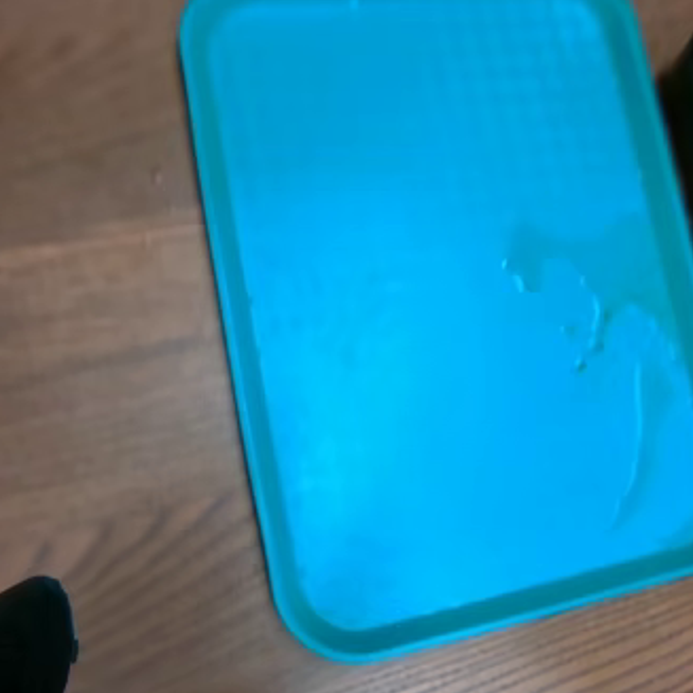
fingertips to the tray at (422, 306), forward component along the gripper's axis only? 32.5 centimeters.
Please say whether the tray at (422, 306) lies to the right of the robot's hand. Yes.
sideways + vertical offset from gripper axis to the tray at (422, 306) 1.2 centimeters to the right / 7.7 centimeters down.
